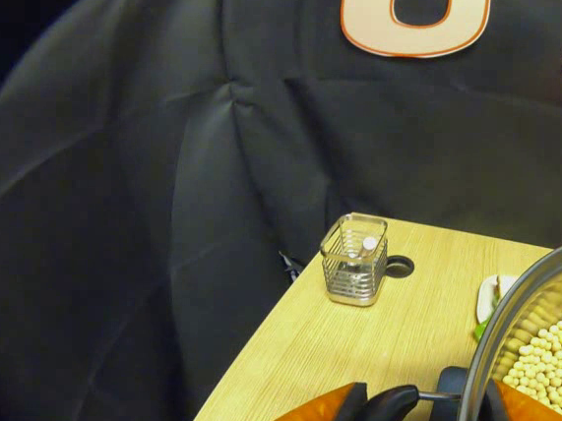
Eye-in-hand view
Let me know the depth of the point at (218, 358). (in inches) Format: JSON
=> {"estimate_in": 30}
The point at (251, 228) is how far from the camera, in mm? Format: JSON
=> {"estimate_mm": 818}
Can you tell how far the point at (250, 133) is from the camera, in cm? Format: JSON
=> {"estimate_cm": 69}
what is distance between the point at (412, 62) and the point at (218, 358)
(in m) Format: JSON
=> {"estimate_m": 0.87}
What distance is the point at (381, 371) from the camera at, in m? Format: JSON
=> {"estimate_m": 0.27}
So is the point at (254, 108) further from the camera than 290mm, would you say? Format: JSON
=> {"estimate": true}
